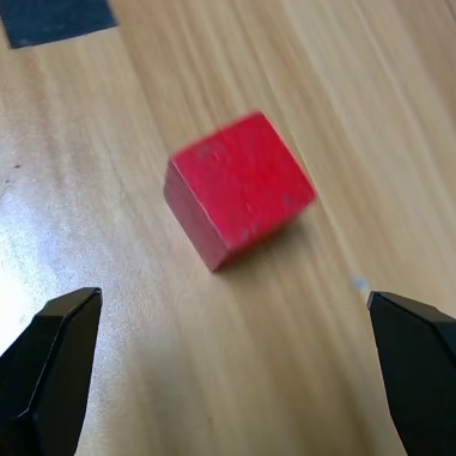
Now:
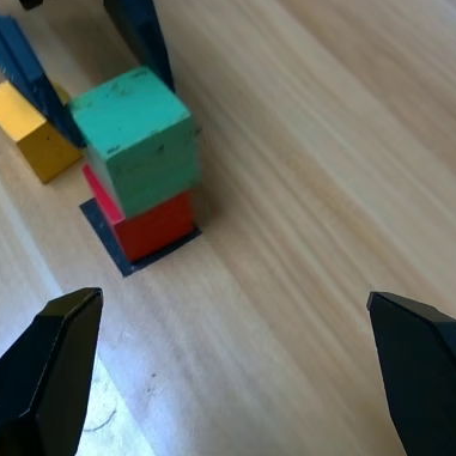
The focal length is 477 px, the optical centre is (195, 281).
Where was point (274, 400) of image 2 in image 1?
[147, 224]
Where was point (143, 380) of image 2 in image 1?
[2, 168]
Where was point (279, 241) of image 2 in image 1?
[201, 58]
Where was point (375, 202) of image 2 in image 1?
[319, 46]
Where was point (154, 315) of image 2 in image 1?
[35, 102]
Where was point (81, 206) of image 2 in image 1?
out of view
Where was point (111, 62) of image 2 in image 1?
out of view
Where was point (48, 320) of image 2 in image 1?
on the gripper
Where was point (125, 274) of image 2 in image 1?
[11, 47]
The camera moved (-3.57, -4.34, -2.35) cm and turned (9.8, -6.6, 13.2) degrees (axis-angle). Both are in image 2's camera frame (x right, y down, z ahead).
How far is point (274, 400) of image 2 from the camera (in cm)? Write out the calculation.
Match in image 1: (147, 224)
Lens distortion: small
Without the rotation = (147, 224) rotated by (-9.8, 6.6, -13.2) degrees = (200, 311)
Shift in y = 311 - 400 = -89 px
Pixels from centre = 311 - 281 = 30 px
Depth = (focal length * move down - pixels from centre * move ahead) / shift = (477 * (-4.34) - 30 * (-2.35)) / (-89) = (-2070.18 - (-70.5)) / (-89) = -1999.68 / (-89) = 22.5 cm
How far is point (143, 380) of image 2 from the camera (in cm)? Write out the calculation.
Match in image 1: (2, 168)
Lens distortion: small
Without the rotation = (2, 168) rotated by (-9.8, 6.6, -13.2) degrees = (56, 292)
Shift in y = 292 - 380 = -88 px
Pixels from centre = 292 - 281 = 11 px
Depth = (focal length * move down - pixels from centre * move ahead) / shift = (477 * (-4.34) - 11 * (-2.35)) / (-88) = (-2070.18 - (-25.85)) / (-88) = -2044.33 / (-88) = 23.2 cm
